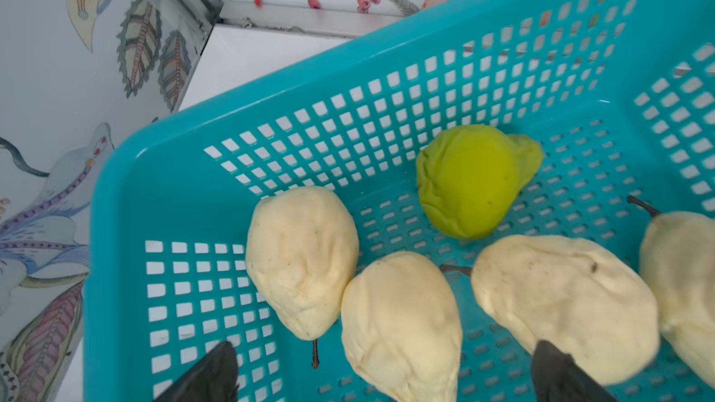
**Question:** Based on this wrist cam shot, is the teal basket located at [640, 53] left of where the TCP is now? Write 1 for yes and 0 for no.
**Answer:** 0

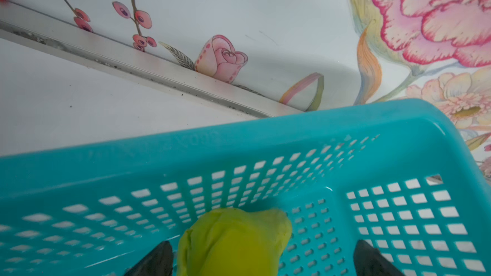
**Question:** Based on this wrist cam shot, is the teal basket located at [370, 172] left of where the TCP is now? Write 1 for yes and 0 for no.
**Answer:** 0

